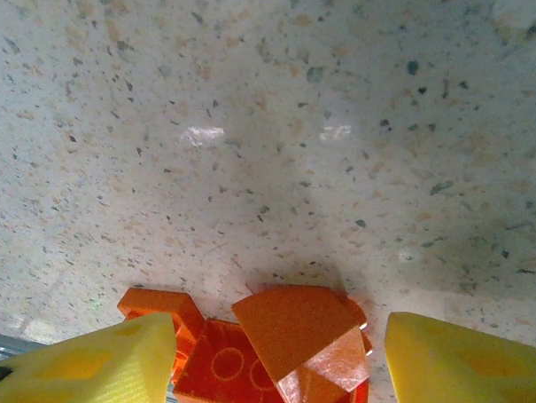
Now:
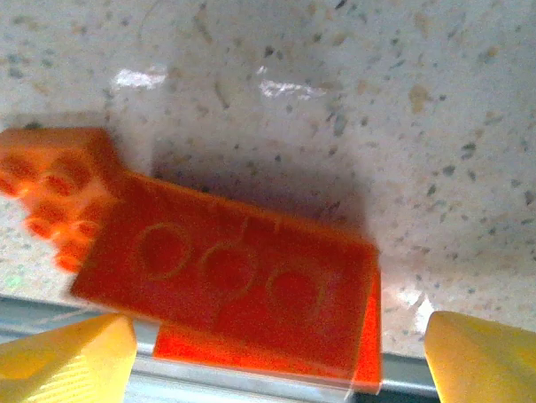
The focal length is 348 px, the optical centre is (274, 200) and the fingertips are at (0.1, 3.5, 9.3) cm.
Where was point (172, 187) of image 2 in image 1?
[231, 326]
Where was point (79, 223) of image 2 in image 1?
[177, 351]
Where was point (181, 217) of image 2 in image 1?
[238, 342]
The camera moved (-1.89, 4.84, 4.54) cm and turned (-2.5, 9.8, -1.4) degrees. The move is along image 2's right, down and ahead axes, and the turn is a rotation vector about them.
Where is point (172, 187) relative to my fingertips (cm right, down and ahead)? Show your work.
Same point in image 1: (231, 326)
Lens distortion: small
Without the rotation = (231, 326) rotated by (2.5, -9.8, 1.4) degrees = (167, 312)
Shift in y = 312 - 187 = 125 px
Pixels from centre = 312 - 200 = 112 px
Depth = (focal length * move down - pixels from centre * move ahead) / shift = (348 * 4.84 - 112 * 4.54) / 125 = (1684.32 - 508.48) / 125 = 1175.84 / 125 = 9.4 cm
Right of the camera = (x - centre x) * depth / focal length = (172 - 274) * 9.4 / 348 = -2.8 cm
Down from the camera = (y - centre y) * depth / focal length = (187 - 200) * 9.4 / 348 = -0.4 cm
Offset = (right, down, depth) - fingertips = (-2.8, -0.4, 9.4) - (0.1, 3.5, 9.3) = (-2.9, -3.9, 0.1) cm
Would the fingertips close on that exact spot? no
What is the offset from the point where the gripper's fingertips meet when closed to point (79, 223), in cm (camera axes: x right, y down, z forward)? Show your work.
Same point in image 1: (177, 351)
Lens distortion: small
Without the rotation = (177, 351) rotated by (2.5, -9.8, 1.4) degrees = (108, 339)
Shift in y = 339 - 223 = 116 px
Pixels from centre = 339 - 200 = 139 px
Depth = (focal length * move down - pixels from centre * move ahead) / shift = (348 * 4.84 - 139 * 4.54) / 116 = (1684.32 - 631.06) / 116 = 1053.26 / 116 = 9.1 cm
Right of the camera = (x - centre x) * depth / focal length = (79 - 274) * 9.1 / 348 = -5.1 cm
Down from the camera = (y - centre y) * depth / focal length = (223 - 200) * 9.1 / 348 = 0.6 cm
Offset = (right, down, depth) - fingertips = (-5.1, 0.6, 9.1) - (0.1, 3.5, 9.3) = (-5.2, -2.9, -0.2) cm
Would the fingertips close on that exact spot? no
